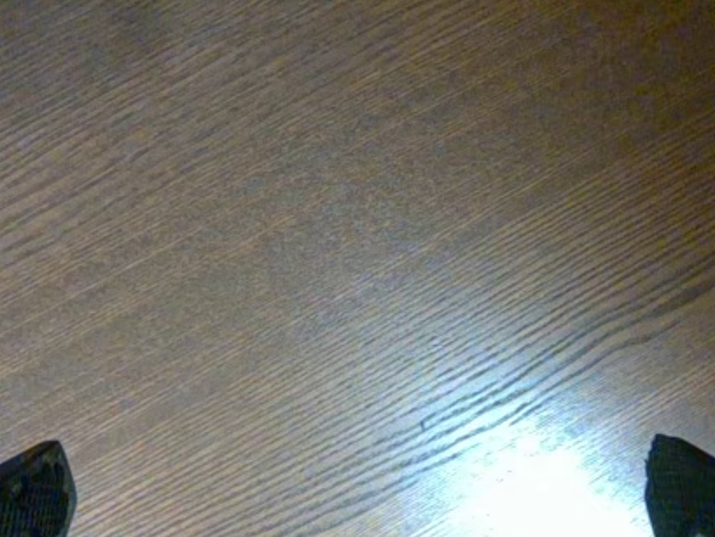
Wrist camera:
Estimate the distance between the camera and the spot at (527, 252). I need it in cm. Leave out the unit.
25.7
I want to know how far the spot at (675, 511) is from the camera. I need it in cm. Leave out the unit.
8.8
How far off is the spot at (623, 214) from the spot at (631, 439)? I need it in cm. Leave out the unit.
11.1
